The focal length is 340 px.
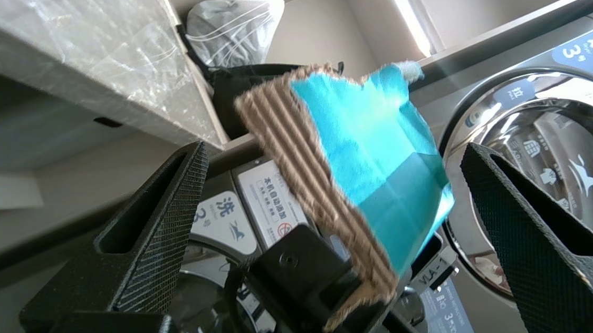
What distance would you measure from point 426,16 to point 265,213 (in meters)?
0.563

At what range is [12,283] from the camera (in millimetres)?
786

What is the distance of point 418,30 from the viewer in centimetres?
74.5

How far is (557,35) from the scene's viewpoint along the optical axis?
71.9 cm

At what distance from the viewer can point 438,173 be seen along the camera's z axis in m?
0.122

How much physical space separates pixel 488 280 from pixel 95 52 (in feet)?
2.583

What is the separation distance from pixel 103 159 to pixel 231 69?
0.395m

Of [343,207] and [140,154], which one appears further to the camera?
[140,154]

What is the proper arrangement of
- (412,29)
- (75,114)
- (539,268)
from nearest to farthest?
(539,268), (75,114), (412,29)

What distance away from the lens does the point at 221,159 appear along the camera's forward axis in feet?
2.631

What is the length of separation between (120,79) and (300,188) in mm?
371

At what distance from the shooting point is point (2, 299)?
30.60 inches

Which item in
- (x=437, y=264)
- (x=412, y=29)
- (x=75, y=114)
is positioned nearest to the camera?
(x=437, y=264)

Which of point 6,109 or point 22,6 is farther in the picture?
point 6,109

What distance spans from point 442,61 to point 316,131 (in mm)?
714

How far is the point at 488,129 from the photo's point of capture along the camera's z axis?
2.373ft

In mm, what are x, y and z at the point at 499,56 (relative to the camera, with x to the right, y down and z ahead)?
(443, -241, 731)

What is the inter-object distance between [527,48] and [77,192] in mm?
1048

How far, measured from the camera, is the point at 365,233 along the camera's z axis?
0.101 meters

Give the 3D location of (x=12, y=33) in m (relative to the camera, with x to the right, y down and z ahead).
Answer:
(-0.193, -0.091, 0.237)

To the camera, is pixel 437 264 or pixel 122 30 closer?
pixel 437 264

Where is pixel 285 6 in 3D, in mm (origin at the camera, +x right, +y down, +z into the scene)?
(-34, -506, 1075)

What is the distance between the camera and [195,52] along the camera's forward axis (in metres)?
0.950
